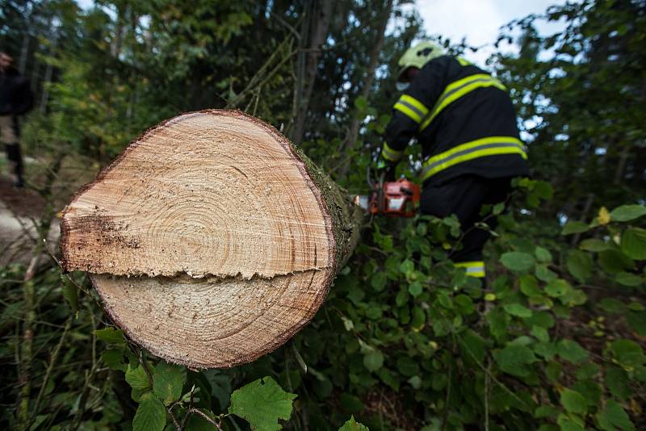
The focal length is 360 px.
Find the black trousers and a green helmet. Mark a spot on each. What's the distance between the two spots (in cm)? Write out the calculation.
Black trousers: at (466, 208), depth ≈ 205.4 cm
Green helmet: at (418, 56), depth ≈ 245.1 cm
Difference in the image plane ≈ 106.6 cm
Depth difference = 245.1 - 205.4 = 39.7 cm
Total distance = sqrt(difference in the image plane^2 + depth difference^2) = sqrt(106.6^2 + 39.7^2) = 113.8 cm
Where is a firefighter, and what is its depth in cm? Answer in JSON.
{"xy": [455, 140], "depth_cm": 206.5}
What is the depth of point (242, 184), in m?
0.951
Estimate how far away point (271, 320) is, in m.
0.955
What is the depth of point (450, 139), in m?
2.076
